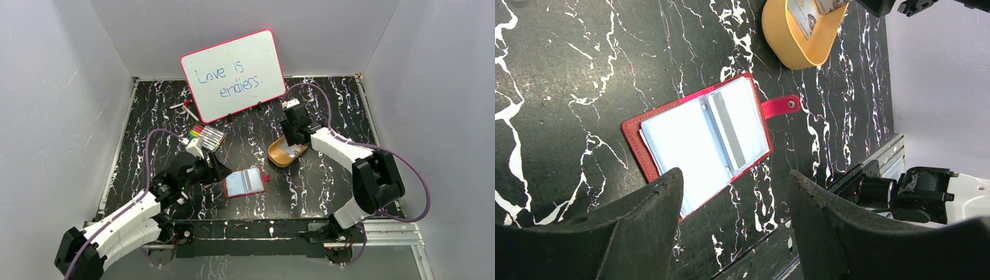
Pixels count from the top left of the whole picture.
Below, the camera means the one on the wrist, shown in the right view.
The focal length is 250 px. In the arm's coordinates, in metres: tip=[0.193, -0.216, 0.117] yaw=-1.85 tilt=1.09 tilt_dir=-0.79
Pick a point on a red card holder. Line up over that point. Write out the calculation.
Red card holder: pixel (699, 133)
Spot straight below the gripper: (661, 163)
Offset right in the picture ≈ 0.037 m
Offset up in the picture ≈ 0.026 m
Picture right, in the arm's axes = (cos(yaw), sin(yaw)) = (cos(-1.85), sin(-1.85)) = (-0.276, -0.961)
Picture up, in the arm's axes = (-sin(yaw), cos(yaw)) = (0.961, -0.276)
Move = offset right * picture right + offset up * picture up = 0.037 * (-0.276, -0.961) + 0.026 * (0.961, -0.276) = (0.015, -0.043) m
Target = tip + move = (0.193, -0.216) + (0.015, -0.043) = (0.208, -0.259) m
Distance to move = sqrt(0.015^2 + (-0.043)^2) = 0.046 m
Lined up already (within 0.02 m)? 0.046 >= 0.02, so no
